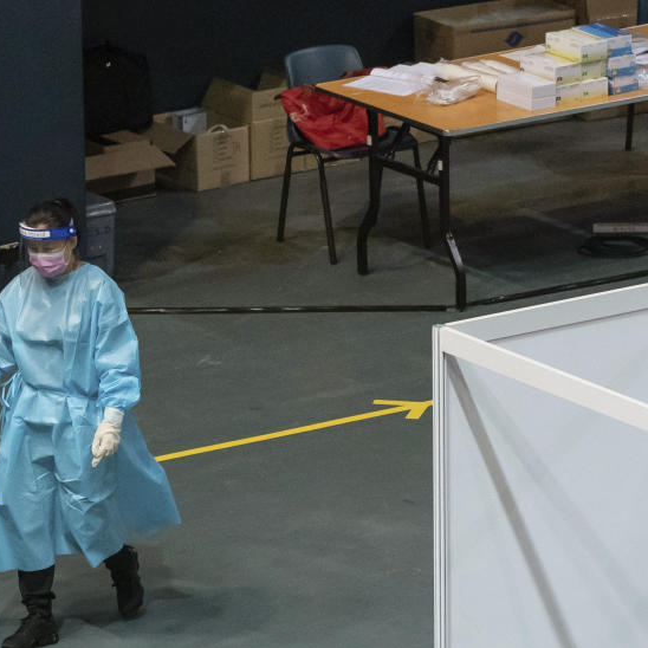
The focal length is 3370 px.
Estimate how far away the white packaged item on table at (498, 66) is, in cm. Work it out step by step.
Opposite edges: (481, 59), (515, 71)
Actual size ≈ 20.5 cm
Size in pixels = √((515 − 481)² + (71 − 59)²) = 36 px
Depth = focal length × actual size ÷ size in pixels = 3370 × 20.5 ÷ 36 = 1919.0 cm
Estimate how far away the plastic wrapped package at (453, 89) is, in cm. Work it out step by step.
Opposite edges: (424, 94), (481, 89)
Actual size ≈ 31.7 cm
Size in pixels = √((481 − 424)² + (94 − 89)²) = 57 px
Depth = focal length × actual size ÷ size in pixels = 3370 × 31.7 ÷ 57 = 1874.2 cm
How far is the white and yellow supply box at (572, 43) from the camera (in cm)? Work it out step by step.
Opposite edges: (546, 34), (607, 56)
Actual size ≈ 35.5 cm
Size in pixels = √((607 − 546)² + (56 − 34)²) = 65 px
Depth = focal length × actual size ÷ size in pixels = 3370 × 35.5 ÷ 65 = 1840.5 cm
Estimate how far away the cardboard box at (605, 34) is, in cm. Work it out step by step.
Opposite edges: (577, 28), (632, 44)
Actual size ≈ 31.9 cm
Size in pixels = √((632 − 577)² + (44 − 28)²) = 57 px
Depth = focal length × actual size ÷ size in pixels = 3370 × 31.9 ÷ 57 = 1886.0 cm
